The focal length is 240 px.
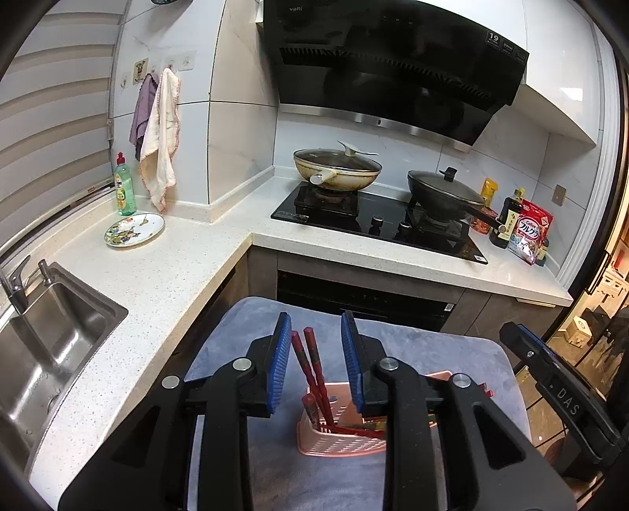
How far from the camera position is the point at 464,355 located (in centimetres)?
44.4

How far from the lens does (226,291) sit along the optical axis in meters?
0.57

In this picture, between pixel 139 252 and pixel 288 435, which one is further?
pixel 139 252

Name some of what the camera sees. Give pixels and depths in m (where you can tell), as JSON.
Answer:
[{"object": "red chopsticks", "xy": [318, 371], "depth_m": 0.218}, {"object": "pink utensil basket", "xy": [338, 442], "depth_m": 0.211}, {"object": "sink", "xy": [43, 354]}]

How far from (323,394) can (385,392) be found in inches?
7.42

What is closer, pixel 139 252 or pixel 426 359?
pixel 426 359

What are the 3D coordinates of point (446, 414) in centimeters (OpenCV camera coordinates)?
(4.5, 5.4, 6.0)

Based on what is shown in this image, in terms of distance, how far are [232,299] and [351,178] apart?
51.3 centimetres

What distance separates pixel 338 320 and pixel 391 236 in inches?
14.29

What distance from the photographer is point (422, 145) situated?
96.4cm

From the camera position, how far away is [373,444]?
233 mm

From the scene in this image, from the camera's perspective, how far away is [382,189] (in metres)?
1.09

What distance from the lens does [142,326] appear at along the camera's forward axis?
0.34 meters

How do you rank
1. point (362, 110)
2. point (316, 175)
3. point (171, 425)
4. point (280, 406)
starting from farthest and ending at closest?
point (362, 110)
point (316, 175)
point (280, 406)
point (171, 425)

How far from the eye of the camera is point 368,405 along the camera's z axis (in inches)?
2.60

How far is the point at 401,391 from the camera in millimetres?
66

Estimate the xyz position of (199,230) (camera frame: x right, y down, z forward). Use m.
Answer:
(-0.328, -0.070, 0.629)

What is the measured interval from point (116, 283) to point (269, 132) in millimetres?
878
